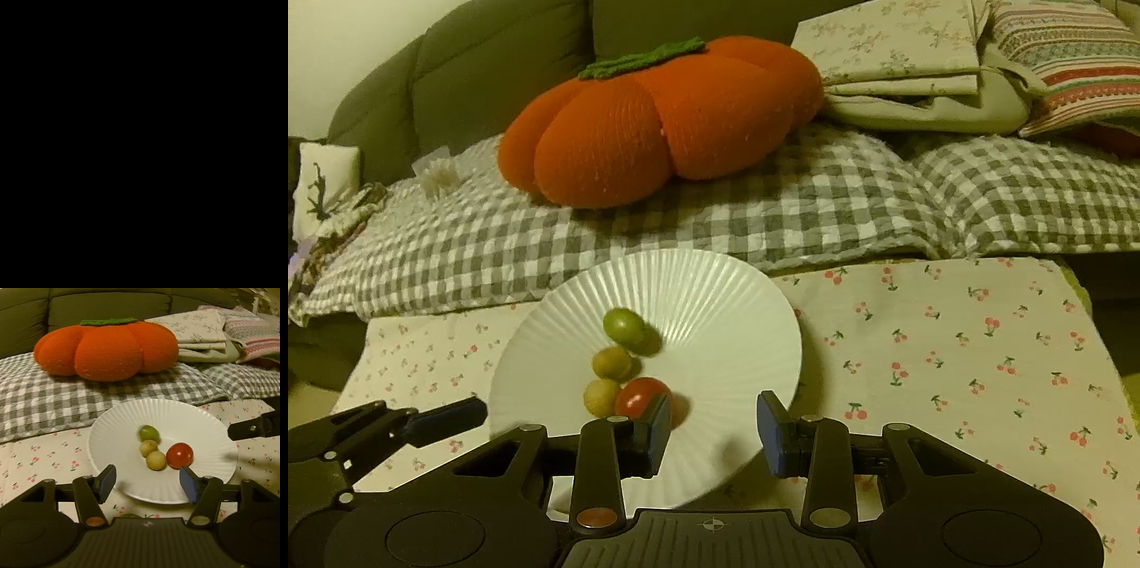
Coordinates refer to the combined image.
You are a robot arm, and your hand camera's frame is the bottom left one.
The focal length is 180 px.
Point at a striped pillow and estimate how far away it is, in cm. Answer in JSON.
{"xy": [253, 335], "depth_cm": 52.2}
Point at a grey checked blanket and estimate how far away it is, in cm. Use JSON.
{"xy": [30, 400], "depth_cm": 27.9}
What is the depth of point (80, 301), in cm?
61.1
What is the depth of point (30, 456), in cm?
24.2
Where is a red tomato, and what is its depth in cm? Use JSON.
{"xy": [179, 455], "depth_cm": 23.0}
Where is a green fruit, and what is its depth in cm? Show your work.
Position in the image: (149, 433)
Opposite edges: (138, 432), (159, 435)
Span in the image = sqrt((159 - 138)**2 + (435 - 432)**2) = 21 px
True span ~ 3.2 cm
Distance = focal length * true span / span in the image = 180 * 3.2 / 21 = 27.4 cm
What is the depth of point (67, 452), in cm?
25.6
